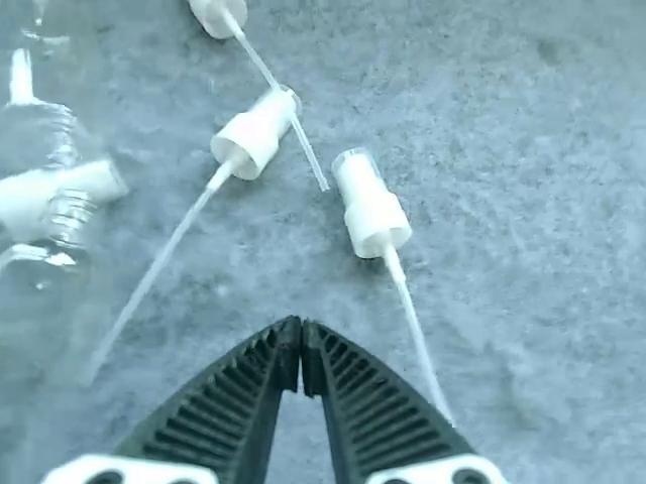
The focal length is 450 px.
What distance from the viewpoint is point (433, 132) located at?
0.21m

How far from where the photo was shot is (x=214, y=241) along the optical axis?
0.572ft

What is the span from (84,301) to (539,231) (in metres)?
0.18

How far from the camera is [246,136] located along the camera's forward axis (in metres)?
0.17

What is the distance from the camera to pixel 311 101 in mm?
210

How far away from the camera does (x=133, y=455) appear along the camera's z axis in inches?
3.00

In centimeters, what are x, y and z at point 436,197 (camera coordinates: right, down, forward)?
(4.4, -2.0, 19.7)

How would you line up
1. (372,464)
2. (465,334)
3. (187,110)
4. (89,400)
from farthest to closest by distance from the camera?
(187,110) → (465,334) → (89,400) → (372,464)

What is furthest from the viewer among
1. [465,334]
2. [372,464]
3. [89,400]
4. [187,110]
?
[187,110]

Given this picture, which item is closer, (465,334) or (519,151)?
(465,334)

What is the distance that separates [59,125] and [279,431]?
0.495 ft

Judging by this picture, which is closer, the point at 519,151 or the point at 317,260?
the point at 317,260

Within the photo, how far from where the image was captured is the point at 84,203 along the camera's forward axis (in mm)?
157

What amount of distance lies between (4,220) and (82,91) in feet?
0.24

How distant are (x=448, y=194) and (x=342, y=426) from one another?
0.437ft

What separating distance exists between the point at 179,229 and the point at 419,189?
0.330 ft

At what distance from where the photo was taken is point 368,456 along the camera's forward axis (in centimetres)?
8.0

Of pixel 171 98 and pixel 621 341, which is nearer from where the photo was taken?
pixel 621 341

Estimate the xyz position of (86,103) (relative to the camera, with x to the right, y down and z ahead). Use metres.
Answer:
(-0.106, -0.059, 0.195)

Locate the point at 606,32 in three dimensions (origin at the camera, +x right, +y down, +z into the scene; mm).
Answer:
(152, -118, 255)

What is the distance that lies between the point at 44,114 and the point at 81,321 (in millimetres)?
94

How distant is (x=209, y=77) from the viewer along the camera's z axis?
0.685ft

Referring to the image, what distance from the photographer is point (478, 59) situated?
0.23 meters
